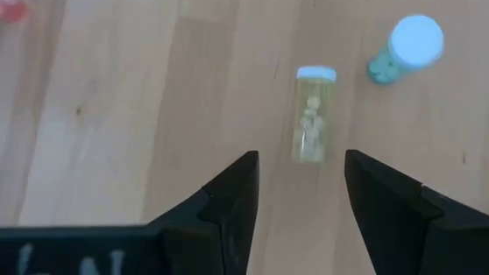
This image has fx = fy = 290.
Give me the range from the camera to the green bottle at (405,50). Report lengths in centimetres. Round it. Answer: 14 centimetres
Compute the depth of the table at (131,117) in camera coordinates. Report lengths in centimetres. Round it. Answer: 22 centimetres
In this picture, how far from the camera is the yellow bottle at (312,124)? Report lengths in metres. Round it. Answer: 0.20 metres
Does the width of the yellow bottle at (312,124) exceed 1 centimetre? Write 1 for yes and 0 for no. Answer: 1
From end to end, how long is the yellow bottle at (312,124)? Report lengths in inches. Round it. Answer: 3 inches
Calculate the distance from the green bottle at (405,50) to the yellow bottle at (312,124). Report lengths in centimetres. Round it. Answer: 8 centimetres
